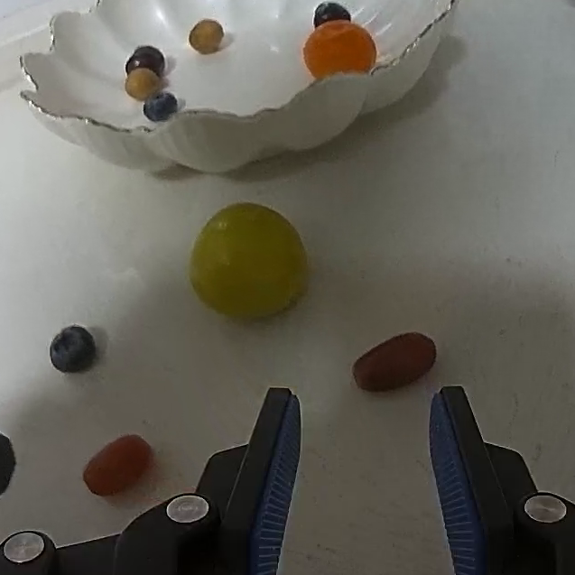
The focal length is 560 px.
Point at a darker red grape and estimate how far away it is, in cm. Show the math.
Pixel: (395, 360)
Opposite edges: (355, 384), (435, 344)
Size in the image = √((435 - 355)² + (384 - 344)²) = 89 px
Actual size ≈ 3.4 cm
Distance from the camera = focal length · actual size / size in the image = 560 · 3.4 / 89 = 21.4 cm
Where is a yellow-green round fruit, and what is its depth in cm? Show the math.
Pixel: (248, 273)
Opposite edges: (190, 262), (308, 262)
Size in the image = 308 - 190 = 118 px
Actual size ≈ 4.8 cm
Distance from the camera = focal length · actual size / size in the image = 560 · 4.8 / 118 = 22.8 cm
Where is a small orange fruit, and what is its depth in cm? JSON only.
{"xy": [339, 50], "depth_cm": 32.1}
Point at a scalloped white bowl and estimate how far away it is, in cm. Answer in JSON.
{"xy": [265, 138], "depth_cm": 25.6}
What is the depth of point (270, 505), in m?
0.087
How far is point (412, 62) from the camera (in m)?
0.267
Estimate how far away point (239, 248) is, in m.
0.213
